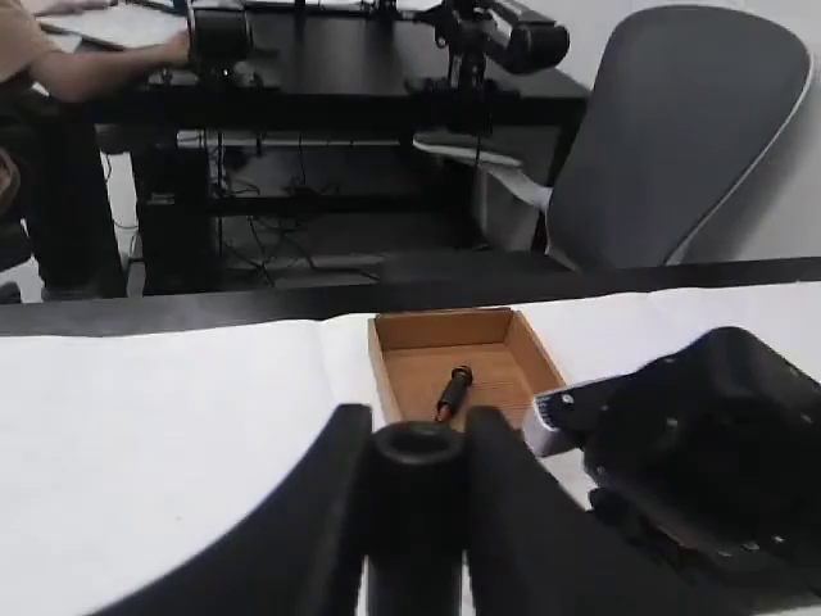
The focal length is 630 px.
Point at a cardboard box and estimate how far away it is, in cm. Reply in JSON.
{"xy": [417, 347], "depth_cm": 62.5}
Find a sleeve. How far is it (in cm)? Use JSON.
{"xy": [23, 41], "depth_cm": 110.1}
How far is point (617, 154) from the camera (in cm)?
121.4
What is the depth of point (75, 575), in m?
0.40
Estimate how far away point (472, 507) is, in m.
0.10
